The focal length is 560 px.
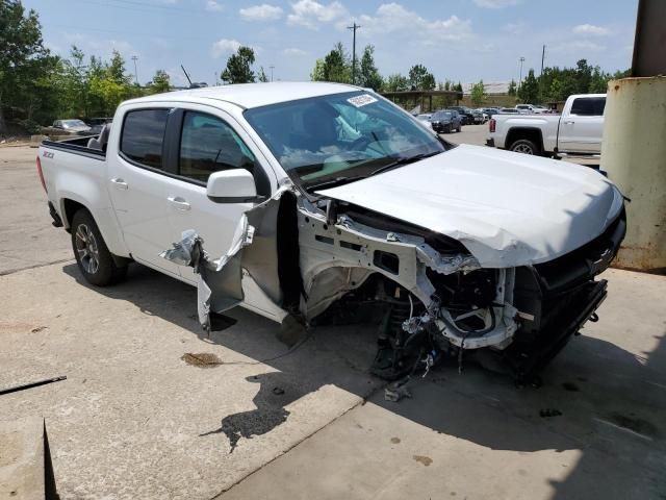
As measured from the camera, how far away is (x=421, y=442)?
3180 mm

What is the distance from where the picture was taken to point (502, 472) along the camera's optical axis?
290 centimetres

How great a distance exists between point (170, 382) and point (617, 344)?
3.33m

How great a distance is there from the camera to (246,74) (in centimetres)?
6156

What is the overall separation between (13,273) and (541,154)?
12.3 metres

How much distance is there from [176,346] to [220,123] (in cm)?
179

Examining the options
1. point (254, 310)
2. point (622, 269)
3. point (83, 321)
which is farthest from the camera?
point (622, 269)

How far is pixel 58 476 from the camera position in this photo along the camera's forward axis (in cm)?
298

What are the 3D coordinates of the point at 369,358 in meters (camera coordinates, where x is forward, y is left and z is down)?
(4.16, -0.27, 0.80)

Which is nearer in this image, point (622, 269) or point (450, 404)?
point (450, 404)

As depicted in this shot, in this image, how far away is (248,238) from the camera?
11.2 ft

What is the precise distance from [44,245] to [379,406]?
6.08 metres

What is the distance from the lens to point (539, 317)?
2.97 m

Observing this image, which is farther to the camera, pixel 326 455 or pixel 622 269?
pixel 622 269

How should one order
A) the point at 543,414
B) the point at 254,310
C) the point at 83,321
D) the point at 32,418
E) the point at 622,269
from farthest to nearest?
1. the point at 622,269
2. the point at 83,321
3. the point at 254,310
4. the point at 543,414
5. the point at 32,418

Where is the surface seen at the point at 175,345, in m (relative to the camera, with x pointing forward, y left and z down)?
(4.52, 1.27, 0.76)

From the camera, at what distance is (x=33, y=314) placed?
5.26m

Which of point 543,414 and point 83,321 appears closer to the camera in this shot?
point 543,414

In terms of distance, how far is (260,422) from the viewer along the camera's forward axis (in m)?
3.42

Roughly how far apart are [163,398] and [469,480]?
79.8 inches

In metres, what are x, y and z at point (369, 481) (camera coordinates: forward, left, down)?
(2.87, -0.19, 1.18)

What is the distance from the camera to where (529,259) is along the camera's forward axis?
2.80m

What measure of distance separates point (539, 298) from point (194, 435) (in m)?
2.11
